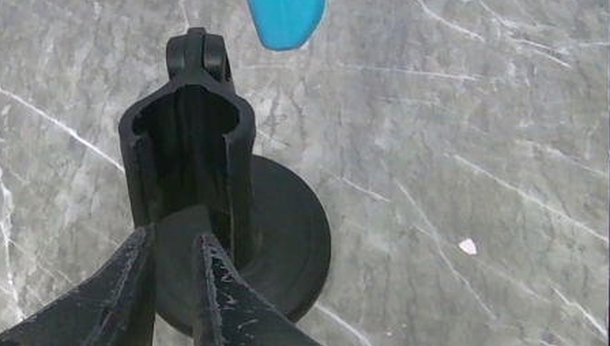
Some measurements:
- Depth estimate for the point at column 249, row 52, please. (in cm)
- roughly 41.3 cm
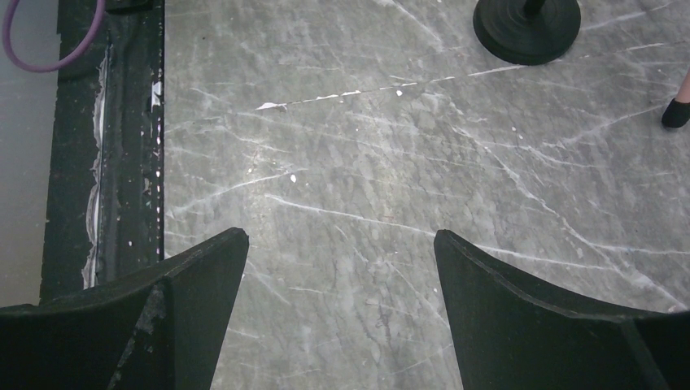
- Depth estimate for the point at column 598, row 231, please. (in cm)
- roughly 32.4 cm
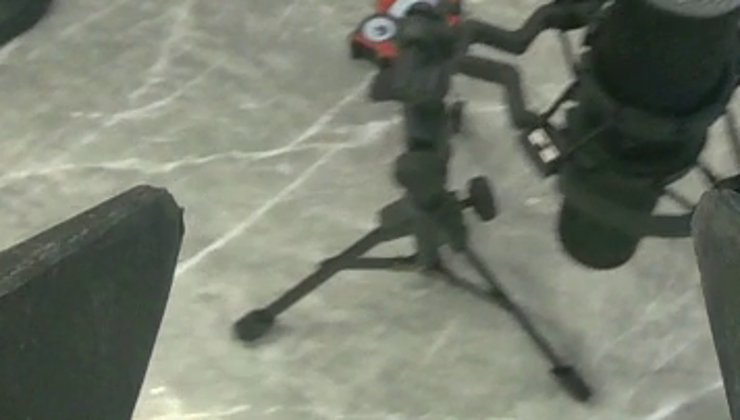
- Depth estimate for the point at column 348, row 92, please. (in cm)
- roughly 54.8 cm
